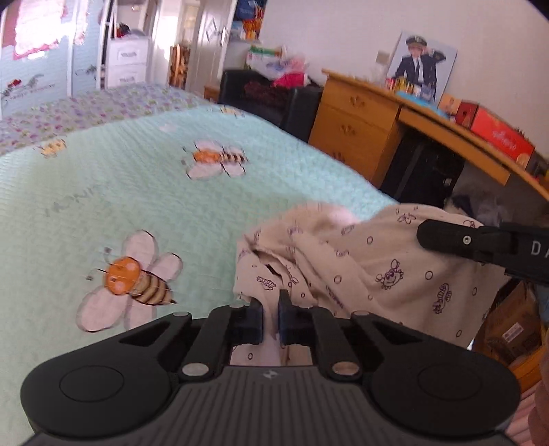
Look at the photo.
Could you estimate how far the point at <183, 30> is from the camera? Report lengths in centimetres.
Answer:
325.5
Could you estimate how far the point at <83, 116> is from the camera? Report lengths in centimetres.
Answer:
63.4
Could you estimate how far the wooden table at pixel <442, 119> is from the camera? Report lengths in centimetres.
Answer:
75.2
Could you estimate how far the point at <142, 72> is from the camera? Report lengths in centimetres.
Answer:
168.3
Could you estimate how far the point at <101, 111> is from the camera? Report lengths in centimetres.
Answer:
68.3
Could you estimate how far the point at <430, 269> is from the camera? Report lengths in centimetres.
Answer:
15.8
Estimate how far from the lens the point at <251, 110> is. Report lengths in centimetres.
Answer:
136.4
